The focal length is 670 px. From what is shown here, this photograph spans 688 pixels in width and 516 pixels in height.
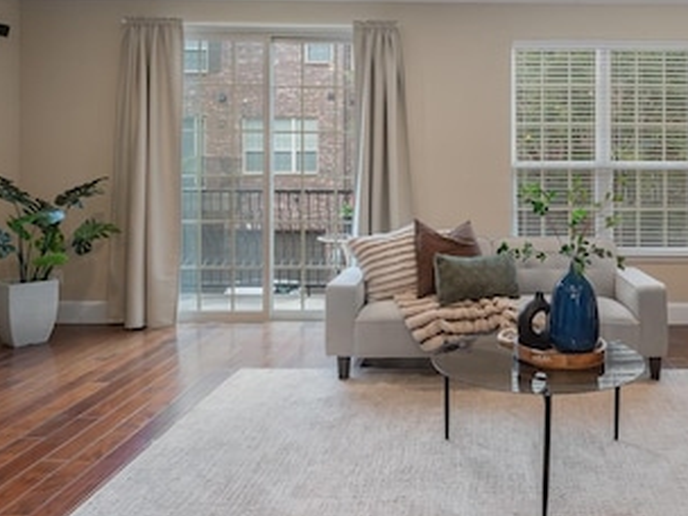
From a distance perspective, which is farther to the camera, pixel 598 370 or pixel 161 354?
pixel 161 354

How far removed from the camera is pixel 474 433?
10.4 feet

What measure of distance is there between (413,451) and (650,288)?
1.75 meters

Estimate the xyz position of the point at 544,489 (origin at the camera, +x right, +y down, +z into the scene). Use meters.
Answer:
(0.70, 0.80, 2.32)

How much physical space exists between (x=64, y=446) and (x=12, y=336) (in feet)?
7.06

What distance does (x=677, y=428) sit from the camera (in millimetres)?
3068

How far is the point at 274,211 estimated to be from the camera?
5777mm

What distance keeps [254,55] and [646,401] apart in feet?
13.3

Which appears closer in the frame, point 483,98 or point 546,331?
point 546,331

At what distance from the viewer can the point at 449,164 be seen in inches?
212

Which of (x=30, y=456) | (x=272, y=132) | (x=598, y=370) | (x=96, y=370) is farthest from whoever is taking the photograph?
(x=272, y=132)

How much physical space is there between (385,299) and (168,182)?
2.30 m

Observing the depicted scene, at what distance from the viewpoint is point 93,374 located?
4.56 m

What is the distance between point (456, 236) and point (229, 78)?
2.51 meters

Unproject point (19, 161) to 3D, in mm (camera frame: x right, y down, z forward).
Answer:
(-2547, -813, 5993)

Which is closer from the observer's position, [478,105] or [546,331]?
[546,331]

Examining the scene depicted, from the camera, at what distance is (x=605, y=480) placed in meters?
2.63

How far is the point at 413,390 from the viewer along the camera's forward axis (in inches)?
152

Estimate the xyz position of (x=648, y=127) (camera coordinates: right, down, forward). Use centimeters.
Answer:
(252, -107, 513)

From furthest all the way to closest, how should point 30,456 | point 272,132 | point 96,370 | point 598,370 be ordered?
point 272,132 → point 96,370 → point 30,456 → point 598,370

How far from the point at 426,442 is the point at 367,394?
770 mm

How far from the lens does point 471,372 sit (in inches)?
108

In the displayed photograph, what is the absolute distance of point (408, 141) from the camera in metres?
5.34
